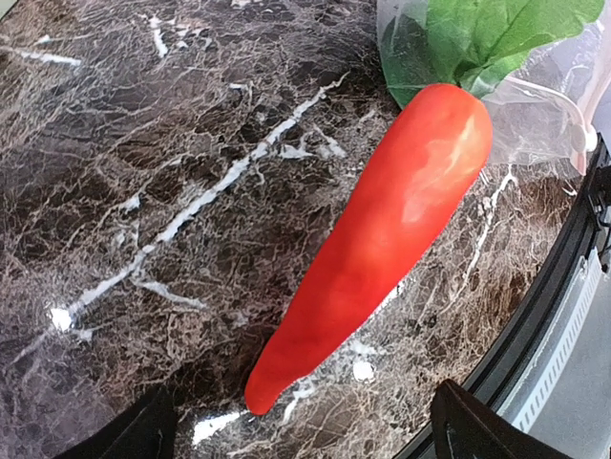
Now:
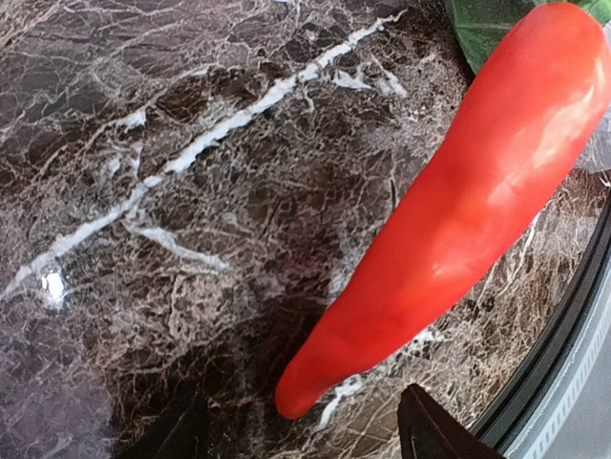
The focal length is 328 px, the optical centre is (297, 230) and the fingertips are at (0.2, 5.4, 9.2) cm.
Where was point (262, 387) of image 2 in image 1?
[235, 391]
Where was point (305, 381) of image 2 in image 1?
[261, 384]
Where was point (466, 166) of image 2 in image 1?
[353, 230]
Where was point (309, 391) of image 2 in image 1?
[266, 393]
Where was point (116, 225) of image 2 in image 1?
[126, 281]
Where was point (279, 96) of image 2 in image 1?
[236, 174]
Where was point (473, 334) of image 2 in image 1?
[416, 347]
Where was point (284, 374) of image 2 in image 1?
[248, 381]
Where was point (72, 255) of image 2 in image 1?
[96, 303]
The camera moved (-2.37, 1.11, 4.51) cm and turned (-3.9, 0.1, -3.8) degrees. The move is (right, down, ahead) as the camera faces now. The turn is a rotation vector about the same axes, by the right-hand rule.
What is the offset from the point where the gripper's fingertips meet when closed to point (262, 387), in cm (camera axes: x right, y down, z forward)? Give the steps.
Match in image 1: (235, 391)
Lens distortion: too large to triangulate
Depth by eye ~ 11.3 cm
Right of the camera ~ -1.3 cm
Down from the camera ~ 5.9 cm
Offset = (right, down, depth) - fingertips = (-1.3, 5.9, 11.3) - (0.2, 5.4, 9.2) = (-1.5, 0.5, 2.1) cm
Would the fingertips close on that exact spot? no
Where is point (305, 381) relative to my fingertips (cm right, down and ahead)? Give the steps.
Match in image 1: (261, 384)
Lens distortion: too large to triangulate
Depth by eye ~ 9.9 cm
Right of the camera ~ 0.2 cm
Down from the camera ~ 4.9 cm
Offset = (right, down, depth) - fingertips = (0.2, 4.9, 9.9) - (0.2, 5.4, 9.2) = (0.0, -0.5, 0.7) cm
Would the fingertips close on that exact spot? maybe
